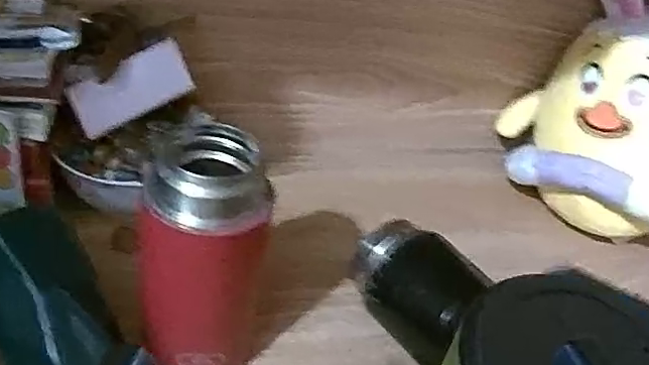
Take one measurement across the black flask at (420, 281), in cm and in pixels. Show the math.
True size ≈ 5.9 cm
Endpoints: (379, 323), (455, 247)
Size in the image = √((455 - 379)² + (323 - 247)²) = 107 px
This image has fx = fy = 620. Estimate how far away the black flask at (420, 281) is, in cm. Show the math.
Depth = focal length × true size / size in the image = 620 × 5.9 / 107 = 34.2 cm
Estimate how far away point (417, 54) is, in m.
0.497
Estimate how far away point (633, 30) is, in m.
0.452
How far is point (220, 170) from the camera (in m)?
0.255
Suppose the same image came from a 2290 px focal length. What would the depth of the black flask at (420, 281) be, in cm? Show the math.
Depth = focal length × true size / size in the image = 2290 × 5.9 / 107 = 126.3 cm
